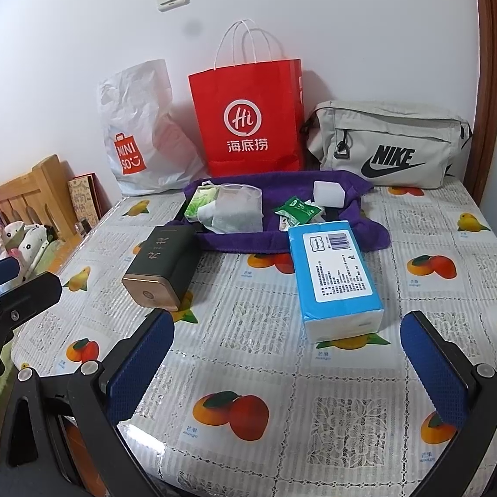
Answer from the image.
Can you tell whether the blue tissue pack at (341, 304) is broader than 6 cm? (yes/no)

Yes.

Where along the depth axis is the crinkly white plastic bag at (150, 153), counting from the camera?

Approximately 52.4 cm.

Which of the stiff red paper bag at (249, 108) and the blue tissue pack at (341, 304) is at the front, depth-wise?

The blue tissue pack is in front.

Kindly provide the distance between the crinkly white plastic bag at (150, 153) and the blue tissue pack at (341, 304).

Close to 51.0 cm.

